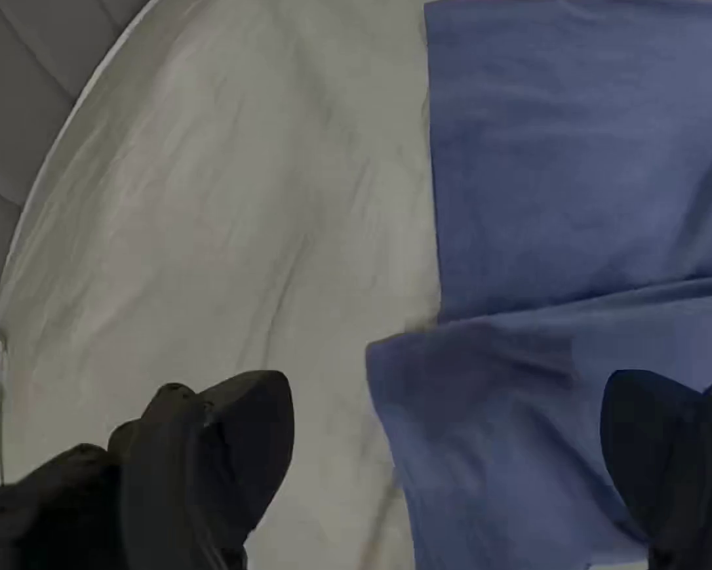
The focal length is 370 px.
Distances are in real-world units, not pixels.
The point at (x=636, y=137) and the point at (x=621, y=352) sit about 12.6 centimeters from each other.
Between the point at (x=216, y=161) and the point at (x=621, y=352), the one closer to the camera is the point at (x=621, y=352).
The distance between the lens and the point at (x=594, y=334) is 14.2 centimeters.
